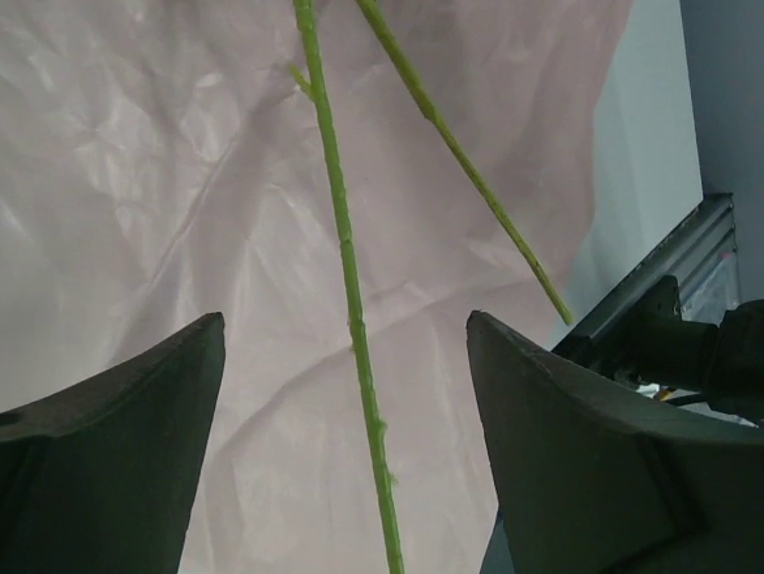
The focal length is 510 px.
How much lateral travel brings the tool tip in line with the leafy green stem @ <386, 492>?
(a) right 23 mm
(b) left 23 mm
(a) right 23 mm
Ignoring left-right and up-down, how far ahead of the fingers along the gripper's axis is the leafy green stem @ <386, 492> (mm)?
7 mm.
